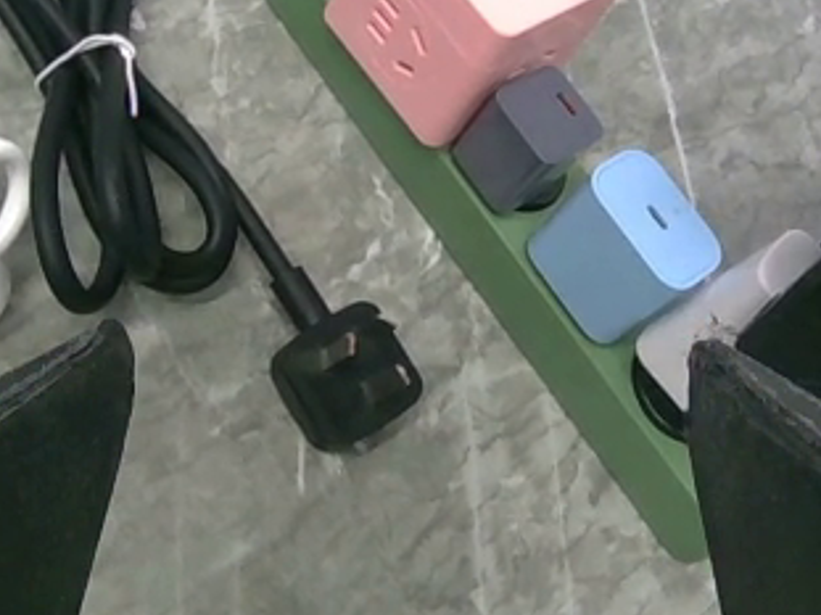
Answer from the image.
To reach the horizontal middle of the picture, the green power strip must slide left.
The black plug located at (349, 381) lies, in relation to the green power strip, on the left side of it in the image.
